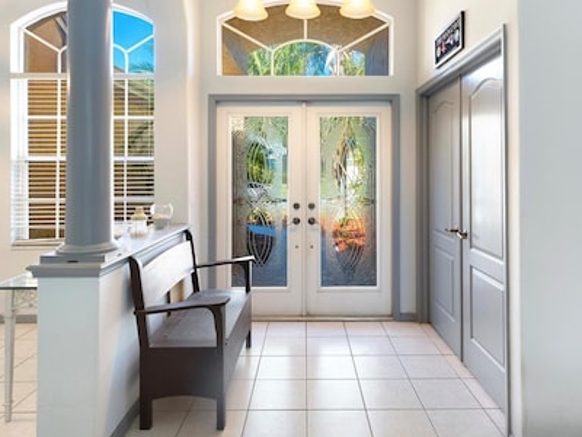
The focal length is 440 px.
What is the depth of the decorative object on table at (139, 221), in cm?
306.8
